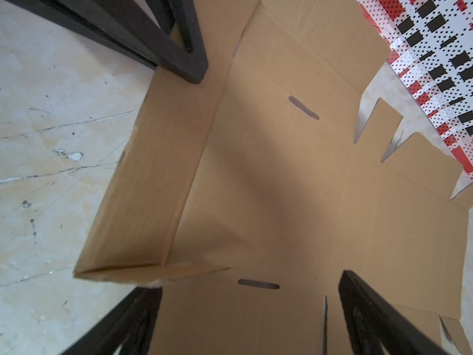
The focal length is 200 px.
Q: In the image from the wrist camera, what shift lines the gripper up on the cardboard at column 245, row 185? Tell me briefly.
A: Adjust 0 millimeters to the left and 9 millimeters up.
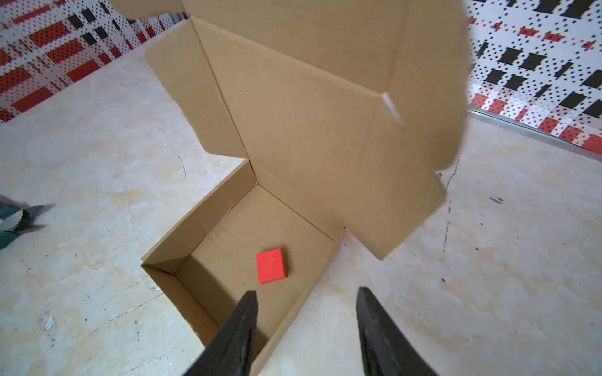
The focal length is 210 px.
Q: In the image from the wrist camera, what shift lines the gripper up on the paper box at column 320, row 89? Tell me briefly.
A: Adjust 10 millimeters to the right and 79 millimeters up.
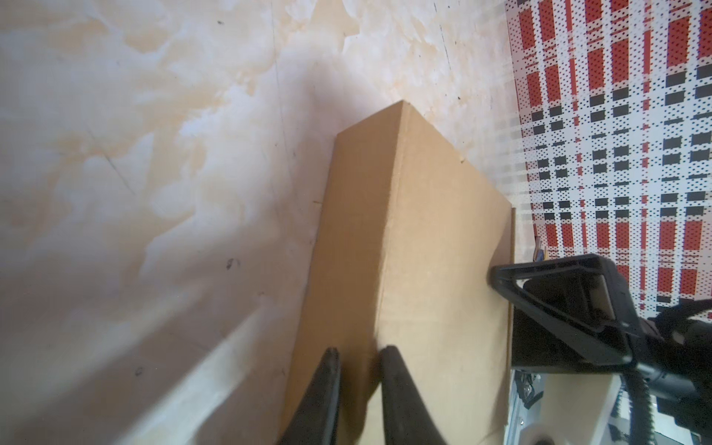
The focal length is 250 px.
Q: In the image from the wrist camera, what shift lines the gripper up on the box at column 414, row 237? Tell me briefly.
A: Adjust 26 millimeters to the right and 28 millimeters up.
